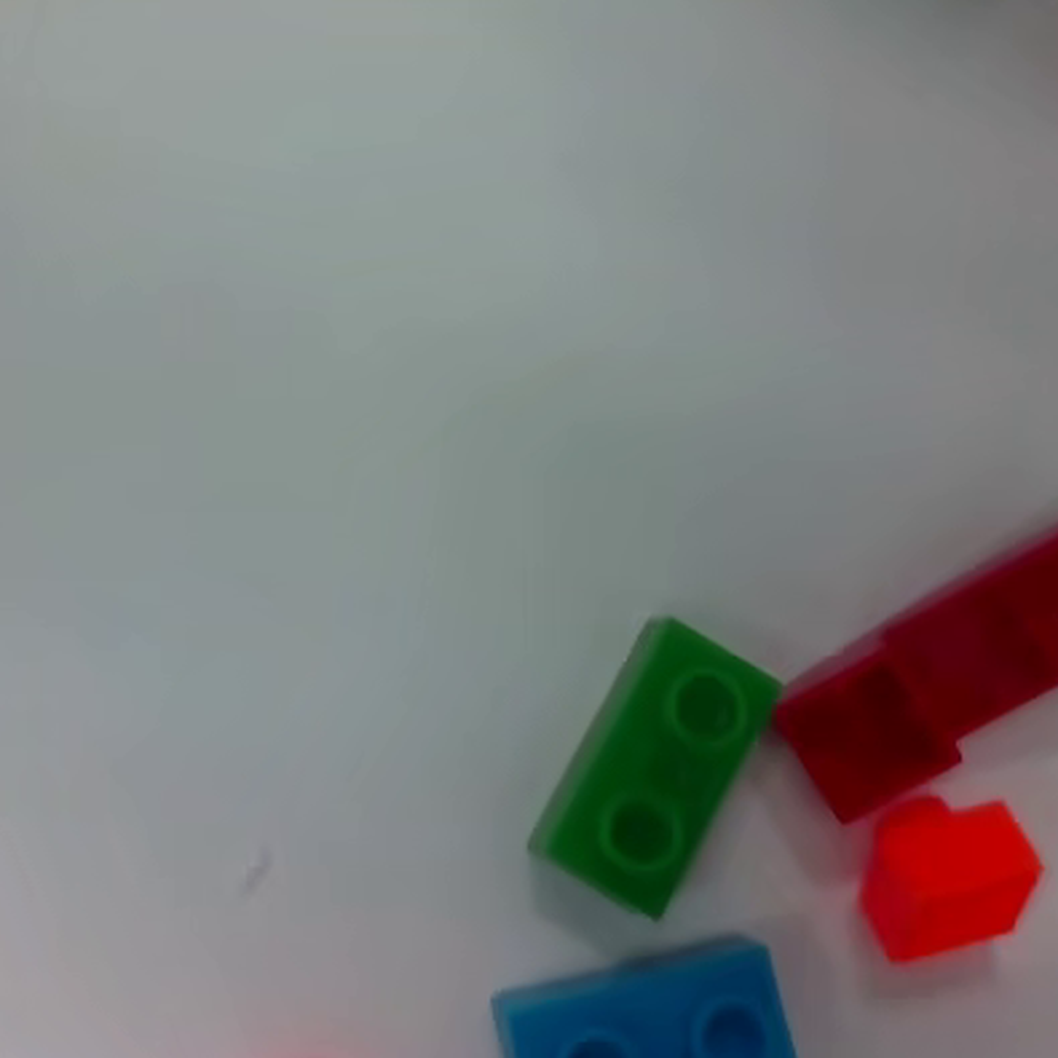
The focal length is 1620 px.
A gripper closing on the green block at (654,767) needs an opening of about 1.7 centimetres.
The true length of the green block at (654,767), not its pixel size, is 3.1 centimetres.
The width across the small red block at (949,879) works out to 2.0 centimetres.
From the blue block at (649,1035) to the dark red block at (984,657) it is 6.0 centimetres.
